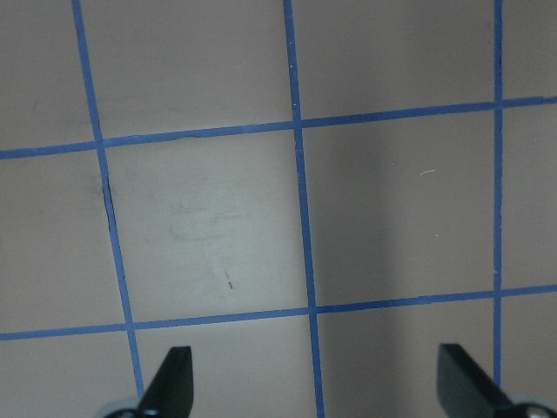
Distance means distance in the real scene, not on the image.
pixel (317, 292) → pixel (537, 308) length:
289 mm
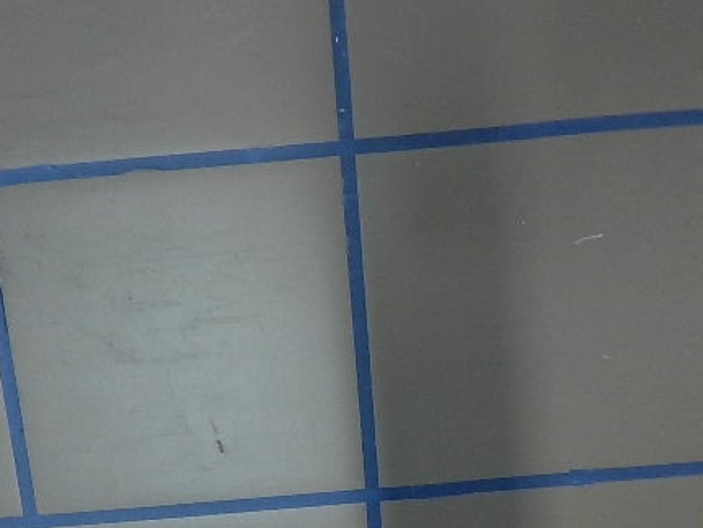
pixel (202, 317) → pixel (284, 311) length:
56 mm
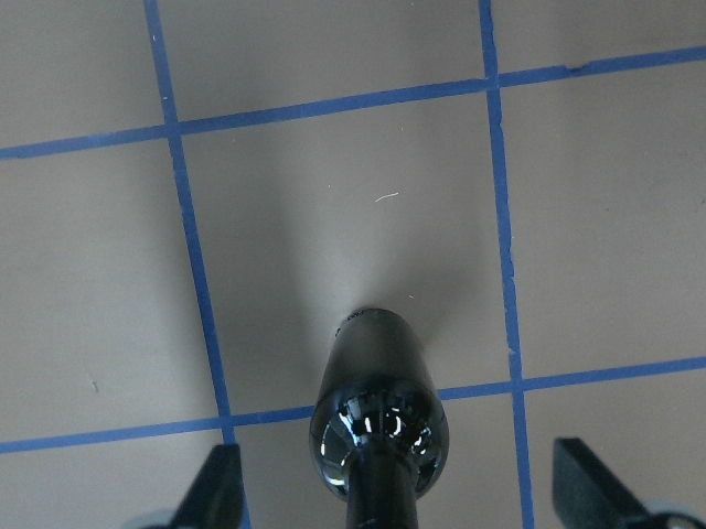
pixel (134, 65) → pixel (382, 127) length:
189 mm
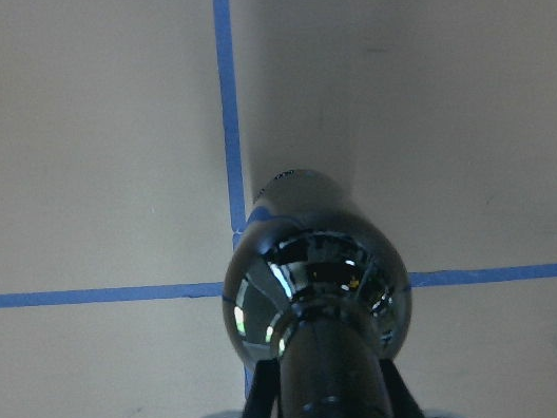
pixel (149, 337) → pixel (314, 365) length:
251 mm
